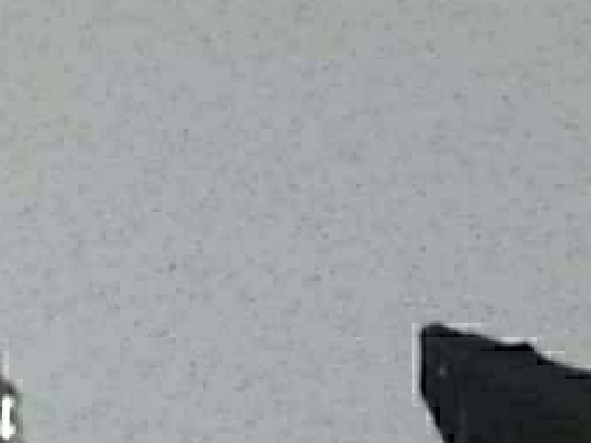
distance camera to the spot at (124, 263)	0.468m
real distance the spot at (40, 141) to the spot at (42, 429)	0.150m
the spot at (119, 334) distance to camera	0.448m
